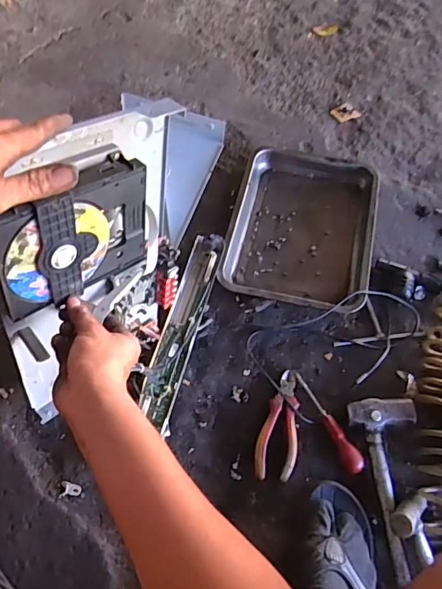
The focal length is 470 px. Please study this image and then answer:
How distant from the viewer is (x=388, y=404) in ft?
2.40

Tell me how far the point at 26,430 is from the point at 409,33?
4.251 feet

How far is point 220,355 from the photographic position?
2.658 feet

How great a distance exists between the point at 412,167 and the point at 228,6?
2.171 ft

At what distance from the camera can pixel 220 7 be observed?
123.2cm

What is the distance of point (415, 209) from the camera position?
95.8 centimetres

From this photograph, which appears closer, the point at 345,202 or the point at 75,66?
the point at 345,202

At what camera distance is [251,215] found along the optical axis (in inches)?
36.66

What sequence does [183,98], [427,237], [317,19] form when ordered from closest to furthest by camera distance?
[427,237] < [183,98] < [317,19]

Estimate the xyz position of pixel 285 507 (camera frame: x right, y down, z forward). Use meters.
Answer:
(0.093, 0.307, 0.675)

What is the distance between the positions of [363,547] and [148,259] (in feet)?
1.59

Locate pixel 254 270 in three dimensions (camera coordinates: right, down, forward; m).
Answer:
(0.064, -0.046, 0.880)

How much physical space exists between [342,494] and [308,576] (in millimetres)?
127

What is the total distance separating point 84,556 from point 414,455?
0.51m

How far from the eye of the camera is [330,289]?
858 mm

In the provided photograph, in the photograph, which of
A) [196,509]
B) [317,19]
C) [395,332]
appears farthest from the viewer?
[317,19]

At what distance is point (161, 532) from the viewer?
0.37 metres

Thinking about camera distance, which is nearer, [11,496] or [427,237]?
[11,496]

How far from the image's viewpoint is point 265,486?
0.70 metres

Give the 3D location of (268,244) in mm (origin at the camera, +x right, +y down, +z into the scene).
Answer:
(92, -97, 907)

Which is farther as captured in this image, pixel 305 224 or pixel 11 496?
pixel 305 224

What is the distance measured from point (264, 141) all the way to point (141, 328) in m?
0.53

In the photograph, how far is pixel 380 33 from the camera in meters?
1.22
